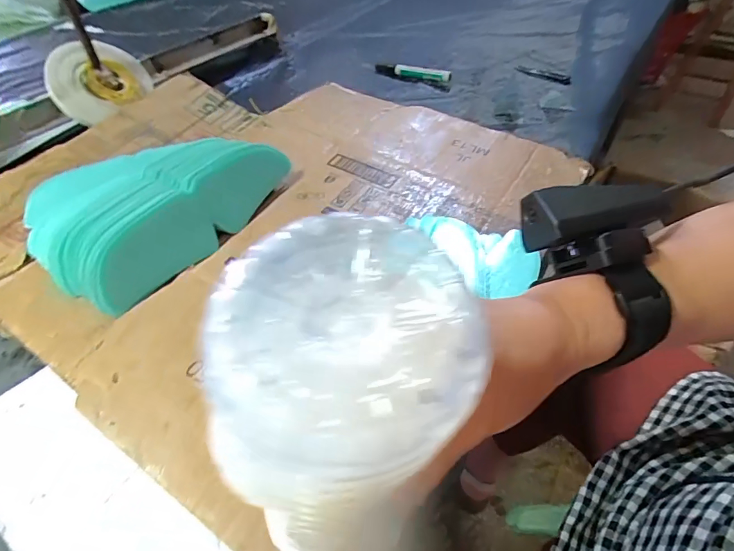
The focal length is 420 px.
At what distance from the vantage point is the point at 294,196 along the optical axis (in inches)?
18.17

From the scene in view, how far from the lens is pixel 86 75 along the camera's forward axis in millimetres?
552

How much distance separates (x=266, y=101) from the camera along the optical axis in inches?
27.01

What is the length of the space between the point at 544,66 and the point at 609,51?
0.139 meters

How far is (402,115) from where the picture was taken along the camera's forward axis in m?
0.572

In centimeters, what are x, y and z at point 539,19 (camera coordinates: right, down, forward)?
(35.8, -53.1, 86.4)

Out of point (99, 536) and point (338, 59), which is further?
point (338, 59)

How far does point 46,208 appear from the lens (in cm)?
45.2

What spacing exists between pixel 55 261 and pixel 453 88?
574mm

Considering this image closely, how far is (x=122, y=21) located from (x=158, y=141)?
0.810 meters

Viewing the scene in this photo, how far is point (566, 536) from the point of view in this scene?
0.399 m

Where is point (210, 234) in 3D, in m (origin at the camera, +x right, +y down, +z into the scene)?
(-0.156, -0.041, 0.416)

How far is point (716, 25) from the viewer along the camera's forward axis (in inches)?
69.54

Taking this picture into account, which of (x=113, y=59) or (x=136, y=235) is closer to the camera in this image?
(x=136, y=235)

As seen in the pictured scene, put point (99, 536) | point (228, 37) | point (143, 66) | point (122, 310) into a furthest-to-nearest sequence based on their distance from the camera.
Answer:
point (228, 37) > point (143, 66) > point (122, 310) > point (99, 536)

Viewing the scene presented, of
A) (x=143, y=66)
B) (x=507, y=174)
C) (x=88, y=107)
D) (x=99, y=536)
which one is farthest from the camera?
(x=143, y=66)

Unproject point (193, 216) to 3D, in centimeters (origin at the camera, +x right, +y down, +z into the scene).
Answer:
(-16.7, -5.7, 40.2)

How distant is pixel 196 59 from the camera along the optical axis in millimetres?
683

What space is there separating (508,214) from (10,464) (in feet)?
1.535

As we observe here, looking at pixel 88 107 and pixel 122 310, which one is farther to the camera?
pixel 88 107

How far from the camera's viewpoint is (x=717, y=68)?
189.0 centimetres

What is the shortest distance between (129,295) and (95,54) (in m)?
0.388

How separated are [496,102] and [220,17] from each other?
858 millimetres
